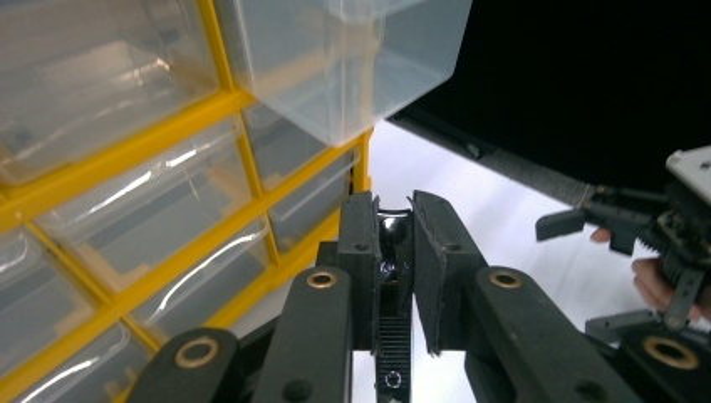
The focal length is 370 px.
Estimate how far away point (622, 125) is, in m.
1.053
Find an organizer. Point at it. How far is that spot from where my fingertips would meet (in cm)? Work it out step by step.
Where the fingertips would meet: pixel (386, 225), depth ≈ 11.4 cm
Organizer: pixel (339, 59), depth ≈ 15.2 cm
Forward = object depth - fingertip depth = 15.2 - 11.4 = 3.8 cm
Right of the fingertips ≈ -1.6 cm
Down from the fingertips ≈ -6.7 cm
Total distance = √(forward² + right² + down²) = √(3.8² + (-1.6)² + (-6.7)²) = 7.9 cm
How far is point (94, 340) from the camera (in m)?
0.226
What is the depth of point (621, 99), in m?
1.015
